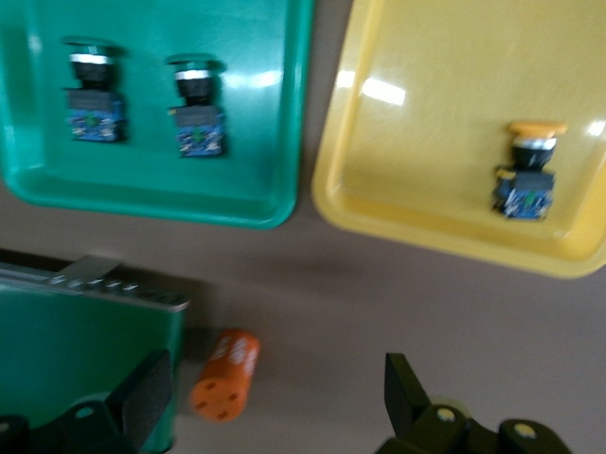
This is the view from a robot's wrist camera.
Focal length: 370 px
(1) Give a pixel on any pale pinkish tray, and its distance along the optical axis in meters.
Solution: No pale pinkish tray in view, so I can't say.
(2) Estimate the distance from the camera to the orange-capped button. Use meters.
Solution: The depth is 0.296 m.
(3) Is the point at (434, 120) nearer to the camera than the point at (322, 285), or the other way round?
Solution: The point at (434, 120) is closer.
(4) Give a pixel on a yellow tray, and its distance along the optical axis in meters.
Solution: (426, 142), 0.314 m
(5) Give a pixel on a green tray, and its distance along the optical axis in meters.
Solution: (246, 39), 0.296 m
